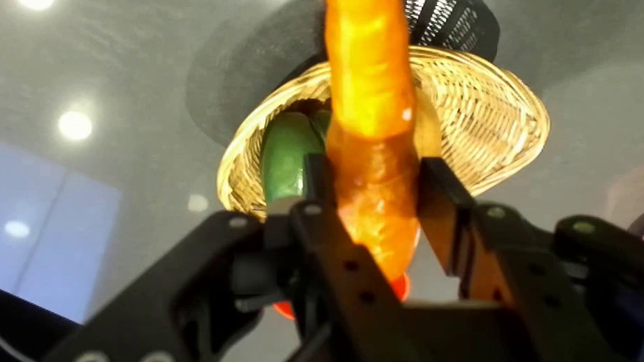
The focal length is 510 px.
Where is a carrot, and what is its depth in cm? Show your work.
Position in the image: (369, 73)
Opposite edges: (331, 98), (416, 93)
Span in pixels = √((416 - 331)² + (98 - 93)²) = 85 px
Physical span ≈ 2.6 cm
Depth = focal length × physical span / span in pixels = 510 × 2.6 / 85 = 15.6 cm
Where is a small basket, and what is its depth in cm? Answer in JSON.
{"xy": [491, 116], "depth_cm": 38.5}
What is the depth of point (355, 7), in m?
0.145
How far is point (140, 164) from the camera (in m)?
0.470
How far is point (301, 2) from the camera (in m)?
0.364
